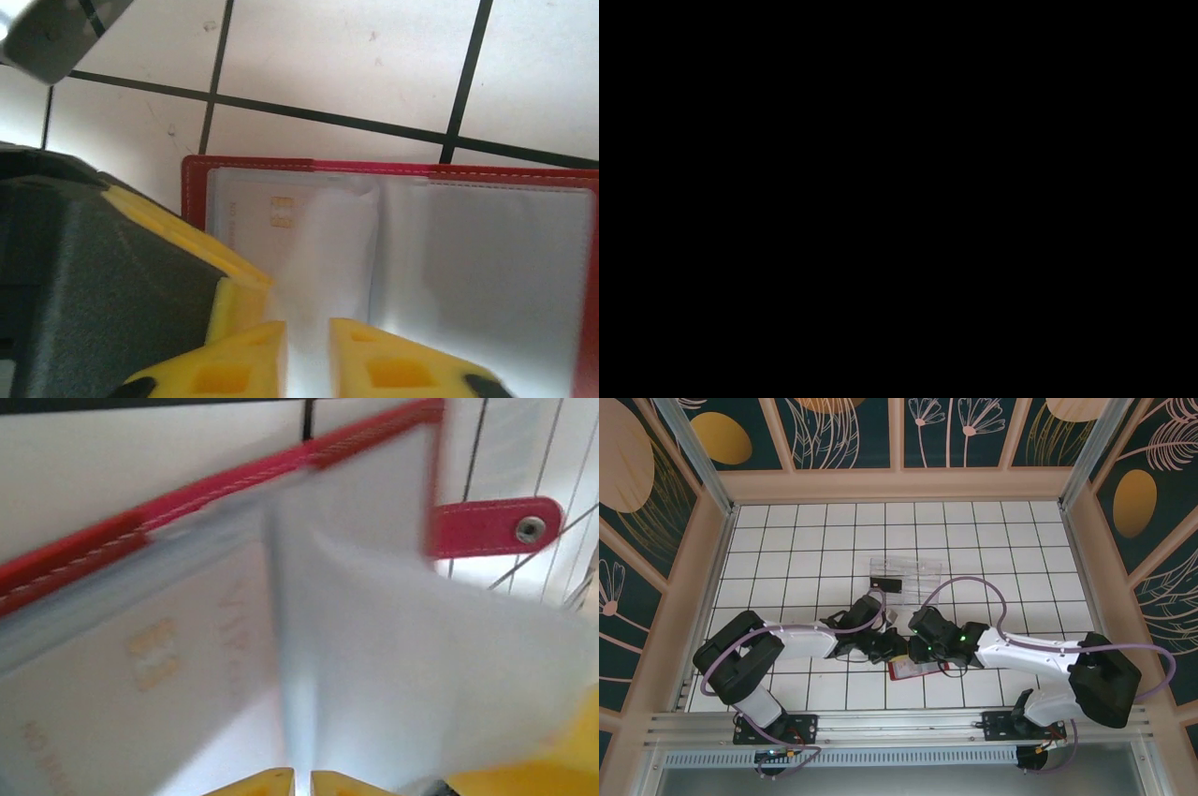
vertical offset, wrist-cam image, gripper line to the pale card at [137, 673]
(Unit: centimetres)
About 2.5 centimetres up.

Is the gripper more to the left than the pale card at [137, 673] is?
No.

